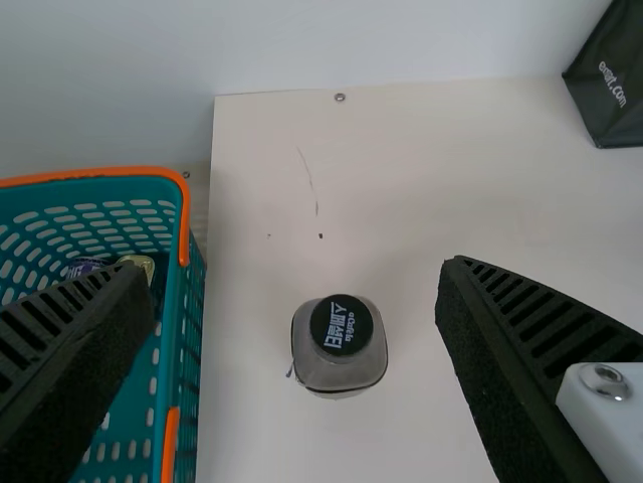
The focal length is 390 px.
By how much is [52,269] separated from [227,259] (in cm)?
25.8

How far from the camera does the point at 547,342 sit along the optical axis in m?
0.079

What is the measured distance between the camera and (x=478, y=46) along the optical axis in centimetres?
49.0

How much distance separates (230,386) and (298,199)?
0.210m

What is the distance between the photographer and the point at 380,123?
499mm

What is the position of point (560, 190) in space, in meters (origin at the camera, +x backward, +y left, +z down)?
(-0.450, -0.276, -0.052)

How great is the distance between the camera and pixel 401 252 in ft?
1.383

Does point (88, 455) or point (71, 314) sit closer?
point (71, 314)

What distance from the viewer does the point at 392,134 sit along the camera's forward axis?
0.491 m

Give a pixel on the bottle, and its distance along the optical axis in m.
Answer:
(339,344), 0.216 m

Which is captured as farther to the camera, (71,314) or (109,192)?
(109,192)

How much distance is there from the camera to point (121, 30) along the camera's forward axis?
437 millimetres

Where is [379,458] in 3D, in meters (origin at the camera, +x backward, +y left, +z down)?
(-0.339, -0.050, 0.194)

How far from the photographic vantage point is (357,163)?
1.549 ft

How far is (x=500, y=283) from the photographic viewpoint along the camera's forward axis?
0.329 ft

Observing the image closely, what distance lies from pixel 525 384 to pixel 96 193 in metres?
0.466

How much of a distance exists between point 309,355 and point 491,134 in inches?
15.49

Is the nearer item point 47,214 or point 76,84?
point 47,214
